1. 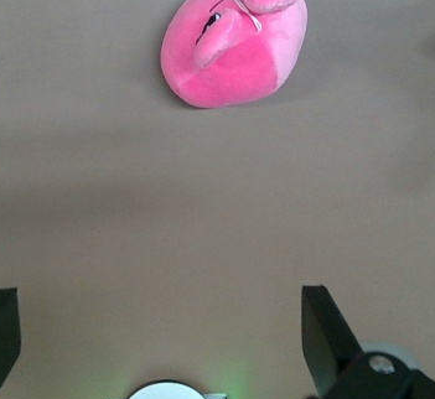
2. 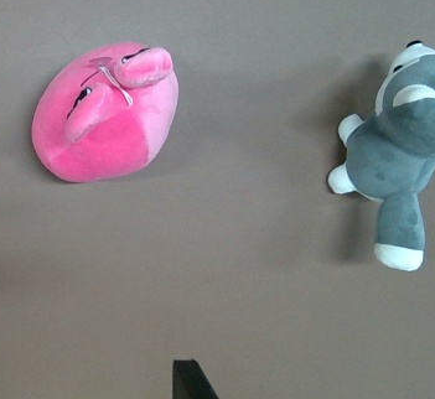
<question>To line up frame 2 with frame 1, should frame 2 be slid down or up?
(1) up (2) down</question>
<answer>1</answer>
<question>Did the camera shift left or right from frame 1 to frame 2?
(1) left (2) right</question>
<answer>2</answer>
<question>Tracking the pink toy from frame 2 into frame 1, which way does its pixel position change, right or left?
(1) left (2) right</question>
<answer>2</answer>
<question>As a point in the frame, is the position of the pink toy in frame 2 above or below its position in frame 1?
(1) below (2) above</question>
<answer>1</answer>
